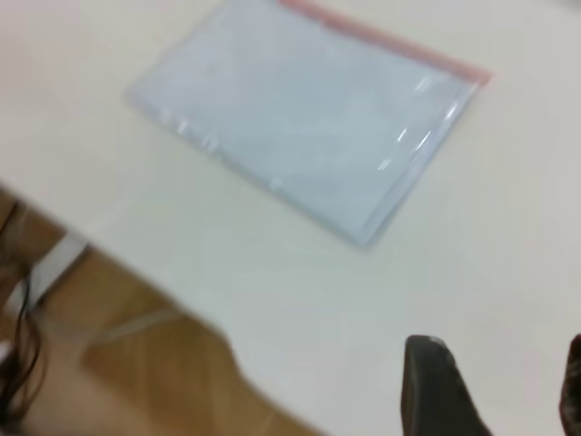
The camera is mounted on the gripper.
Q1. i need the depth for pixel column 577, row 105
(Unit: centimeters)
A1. 60 cm

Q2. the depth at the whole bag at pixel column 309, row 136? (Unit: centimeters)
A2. 58 cm

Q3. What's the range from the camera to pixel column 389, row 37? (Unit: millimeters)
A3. 650 mm

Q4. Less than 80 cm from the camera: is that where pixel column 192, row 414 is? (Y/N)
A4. N

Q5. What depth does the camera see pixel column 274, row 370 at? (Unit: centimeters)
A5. 46 cm

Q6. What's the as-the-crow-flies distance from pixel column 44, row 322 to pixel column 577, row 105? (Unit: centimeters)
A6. 133 cm

